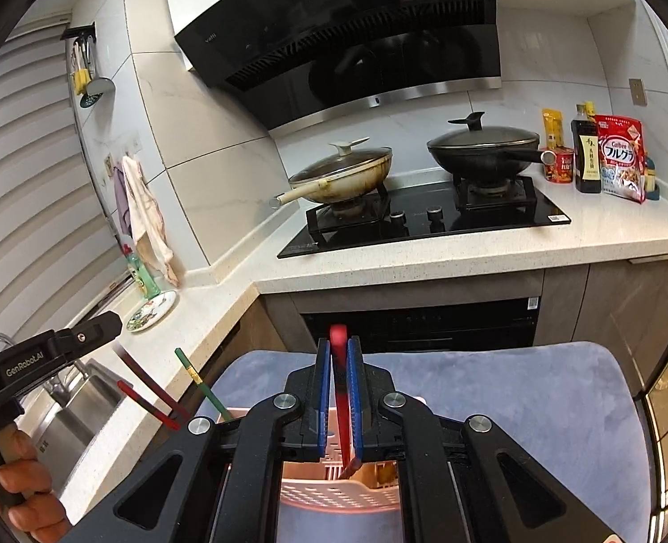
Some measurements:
When the spot at pixel x=488, y=208 and the red chopstick at x=340, y=381 are compared by distance to the camera, the closer is the red chopstick at x=340, y=381.
The photo places the spot at pixel x=355, y=113 at a depth of 92 centimeters.
The distance from the camera to the spot at pixel x=388, y=64 is 69 centimeters.
The z-distance from the camera to the spot at pixel x=380, y=175 is 73 centimeters.
The distance from the camera to the spot at pixel x=509, y=253 is 45 centimeters.
A straight line from the spot at pixel x=388, y=64 to the spot at pixel x=509, y=253 would be 69 centimeters long.
The Euclidean distance from the red chopstick at x=340, y=381 to the spot at pixel x=355, y=113 measures 104 centimeters.
The estimated distance from the spot at pixel x=173, y=206 to the spot at pixel x=380, y=175 is 58 centimeters.
